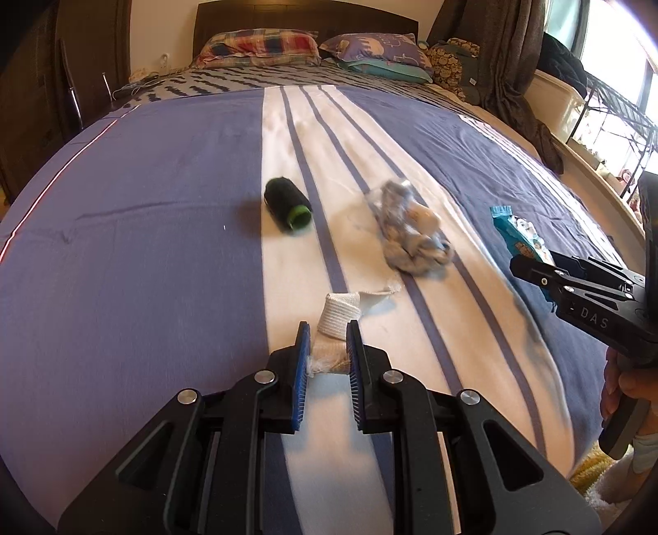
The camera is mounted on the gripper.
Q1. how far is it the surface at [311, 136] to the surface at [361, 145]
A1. about 6.9 cm

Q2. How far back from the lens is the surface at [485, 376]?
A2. about 12.6 cm

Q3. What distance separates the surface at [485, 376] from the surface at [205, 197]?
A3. about 26.0 cm

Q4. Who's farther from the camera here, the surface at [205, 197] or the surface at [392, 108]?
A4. the surface at [392, 108]

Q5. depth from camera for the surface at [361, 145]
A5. about 31.4 cm

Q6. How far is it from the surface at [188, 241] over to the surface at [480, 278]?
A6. about 23.1 cm

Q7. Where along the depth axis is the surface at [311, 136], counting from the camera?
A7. about 31.9 cm

